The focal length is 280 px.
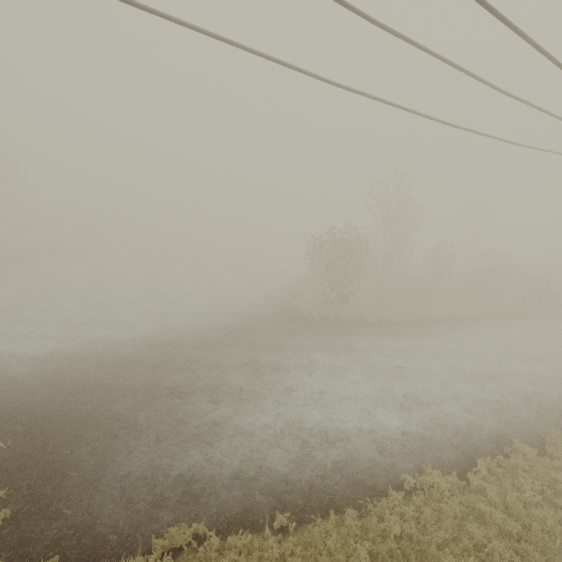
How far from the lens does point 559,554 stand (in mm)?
7188

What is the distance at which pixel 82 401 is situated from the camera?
1221 cm

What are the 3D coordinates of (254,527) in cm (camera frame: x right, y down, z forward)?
(-73, 674, 769)

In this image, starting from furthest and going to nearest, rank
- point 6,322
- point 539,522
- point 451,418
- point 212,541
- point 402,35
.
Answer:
1. point 6,322
2. point 451,418
3. point 539,522
4. point 212,541
5. point 402,35

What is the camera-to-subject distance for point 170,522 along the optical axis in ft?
25.6

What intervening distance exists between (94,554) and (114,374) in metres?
8.32

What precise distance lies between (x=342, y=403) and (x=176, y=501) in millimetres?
7415

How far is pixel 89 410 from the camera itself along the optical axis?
38.5 feet

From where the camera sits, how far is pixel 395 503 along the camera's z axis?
309 inches

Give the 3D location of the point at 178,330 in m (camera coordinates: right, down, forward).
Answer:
(-6.95, 3.37, 19.08)

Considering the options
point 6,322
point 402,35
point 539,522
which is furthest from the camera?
point 6,322

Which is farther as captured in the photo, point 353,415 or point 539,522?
point 353,415

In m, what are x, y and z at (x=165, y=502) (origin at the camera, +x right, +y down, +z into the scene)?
(-3.40, 6.53, 8.28)

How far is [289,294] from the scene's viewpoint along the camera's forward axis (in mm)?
26875

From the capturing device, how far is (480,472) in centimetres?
919

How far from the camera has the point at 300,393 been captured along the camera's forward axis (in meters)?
13.3

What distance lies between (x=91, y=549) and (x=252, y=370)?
8.70m

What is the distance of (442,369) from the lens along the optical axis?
1571cm

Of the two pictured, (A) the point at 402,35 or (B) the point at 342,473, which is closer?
(A) the point at 402,35

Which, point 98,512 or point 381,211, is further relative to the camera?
point 381,211
